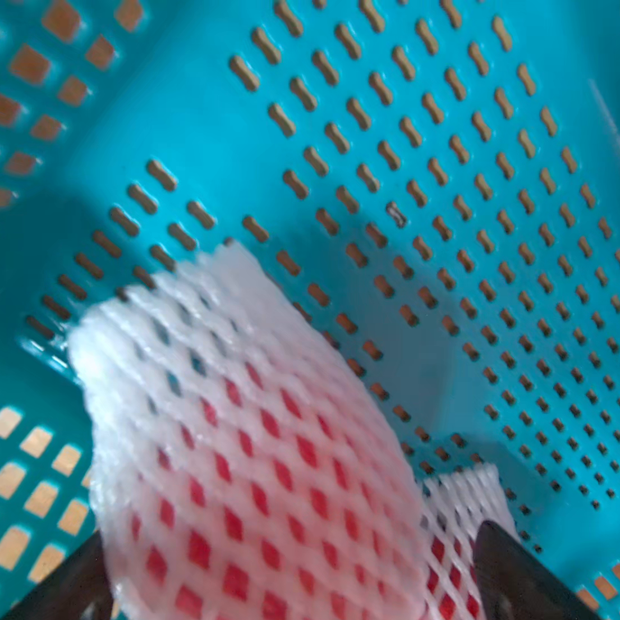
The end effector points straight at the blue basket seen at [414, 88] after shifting 3.5 centimetres right and 9.8 centimetres up.
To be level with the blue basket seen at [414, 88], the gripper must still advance 7.3 centimetres.
